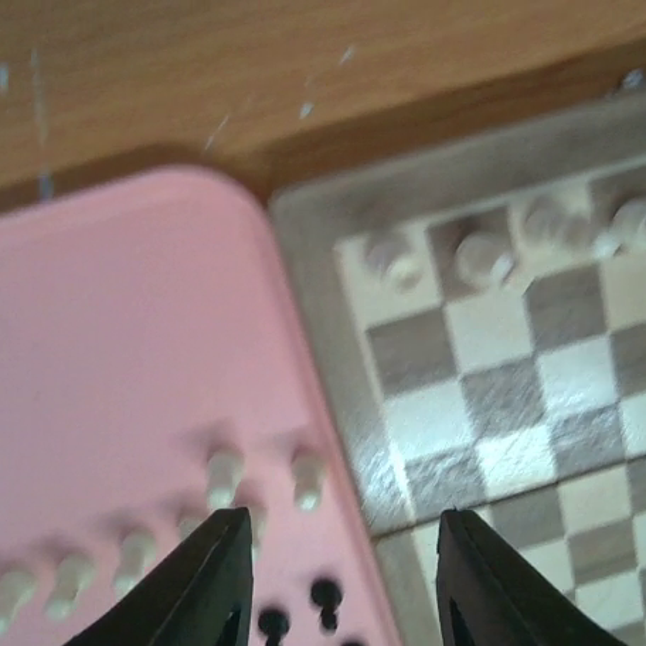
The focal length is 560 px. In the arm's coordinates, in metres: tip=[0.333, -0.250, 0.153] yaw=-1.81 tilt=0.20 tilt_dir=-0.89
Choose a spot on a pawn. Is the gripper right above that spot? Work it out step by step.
Pawn: pixel (16, 587)
Spot straight below the gripper: (309, 351)
Error right in the picture ≈ -0.129 m
Error up in the picture ≈ -0.108 m
Picture right, in the arm's axes = (cos(yaw), sin(yaw)) = (cos(-1.81), sin(-1.81)) = (-0.237, -0.972)
Picture up, in the arm's axes = (-sin(yaw), cos(yaw)) = (0.972, -0.237)
Move = error right · picture right + error up · picture up = -0.129 · (-0.237, -0.972) + (-0.108) · (0.972, -0.237) = (-0.074, 0.151) m
Goal = tip + move = (0.333, -0.250) + (-0.074, 0.151) = (0.259, -0.099) m
Length of the move = √((-0.074)² + 0.151²) = 0.168 m
Lined up (within 0.02 m)? 0.168 ≥ 0.02, so no
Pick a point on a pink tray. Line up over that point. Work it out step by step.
Pink tray: pixel (95, 336)
Spot straight below the gripper: (309, 351)
Error right in the picture ≈ -0.083 m
Error up in the picture ≈ 0.002 m
Picture right, in the arm's axes = (cos(yaw), sin(yaw)) = (cos(-1.81), sin(-1.81)) = (-0.237, -0.972)
Picture up, in the arm's axes = (-sin(yaw), cos(yaw)) = (0.972, -0.237)
Move = error right · picture right + error up · picture up = -0.083 · (-0.237, -0.972) + 0.002 · (0.972, -0.237) = (0.022, 0.080) m
Goal = tip + move = (0.333, -0.250) + (0.022, 0.080) = (0.355, -0.170) m
Length of the move = √(0.022² + 0.080²) = 0.083 m
Lined up to begin with (within 0.02 m)? 0.083 ≥ 0.02, so no
